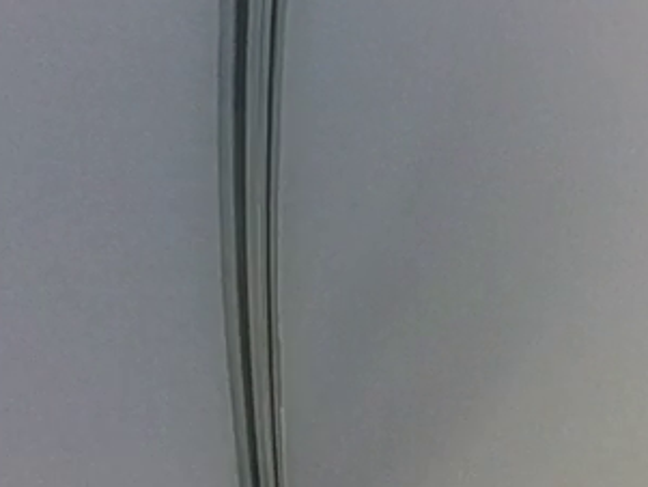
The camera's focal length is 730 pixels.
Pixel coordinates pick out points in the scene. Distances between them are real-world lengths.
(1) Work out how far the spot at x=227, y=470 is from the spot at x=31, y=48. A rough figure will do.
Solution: Approximately 16 in.
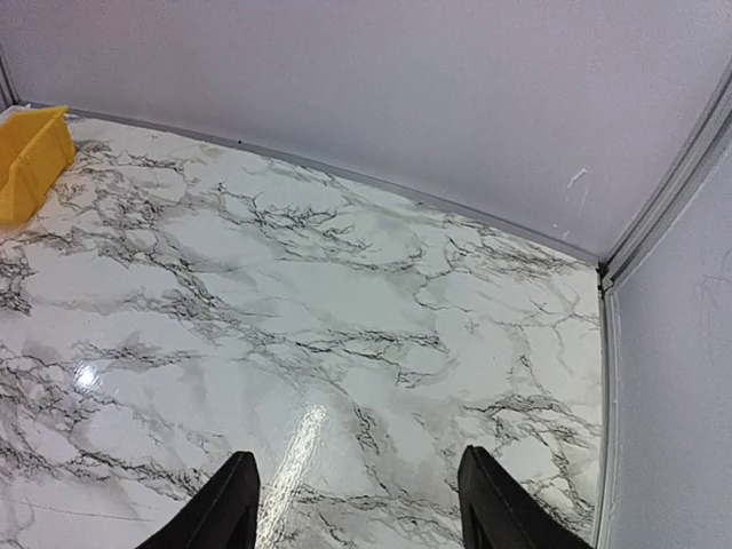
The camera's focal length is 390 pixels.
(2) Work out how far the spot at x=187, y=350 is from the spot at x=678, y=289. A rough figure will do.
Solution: Approximately 19 in.
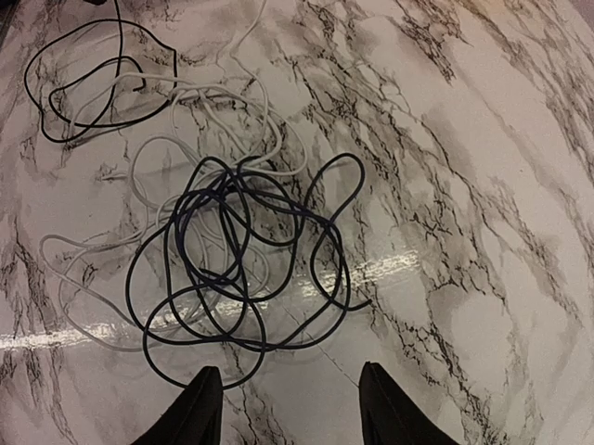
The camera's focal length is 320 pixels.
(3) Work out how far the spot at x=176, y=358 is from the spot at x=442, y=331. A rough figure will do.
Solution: Approximately 6 in.
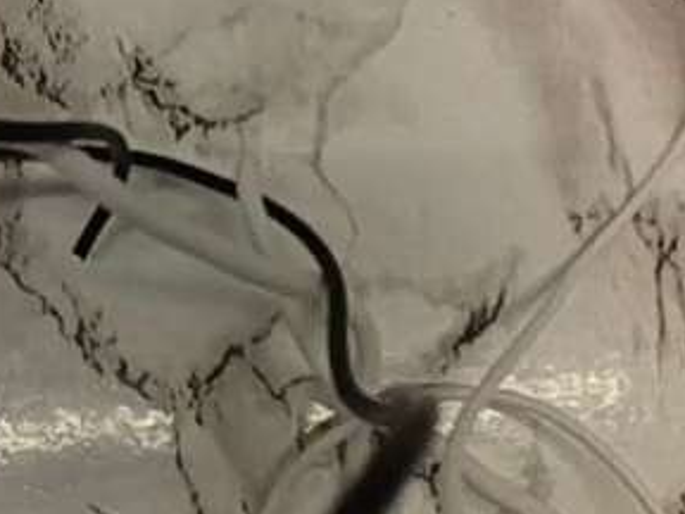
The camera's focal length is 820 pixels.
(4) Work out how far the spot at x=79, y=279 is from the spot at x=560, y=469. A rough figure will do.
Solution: Approximately 3 in.
